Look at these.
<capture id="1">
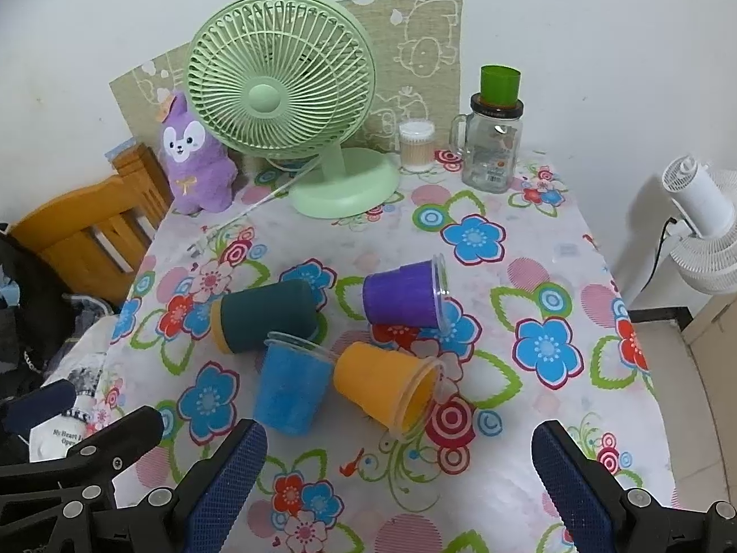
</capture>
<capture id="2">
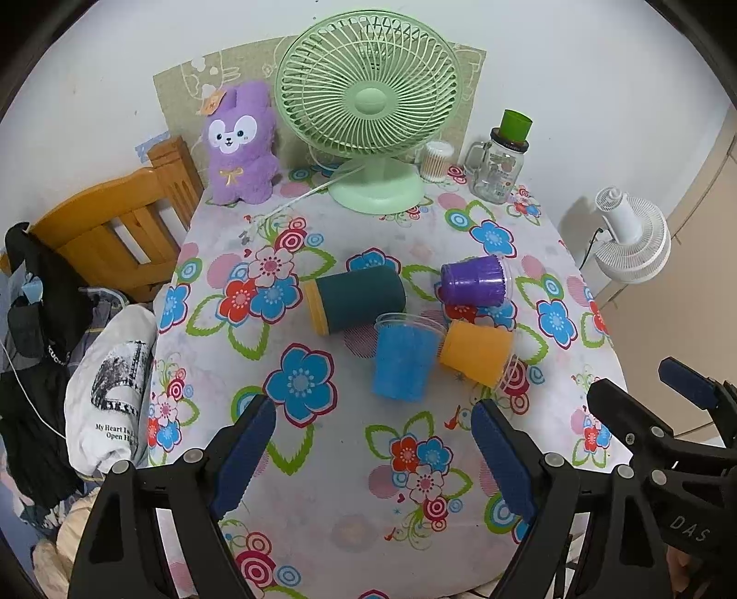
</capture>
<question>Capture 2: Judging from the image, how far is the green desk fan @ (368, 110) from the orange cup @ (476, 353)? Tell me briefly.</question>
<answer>distance from the green desk fan @ (368, 110) to the orange cup @ (476, 353) is roughly 12 inches</answer>
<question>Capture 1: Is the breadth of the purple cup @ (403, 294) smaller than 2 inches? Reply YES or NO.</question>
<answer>NO</answer>
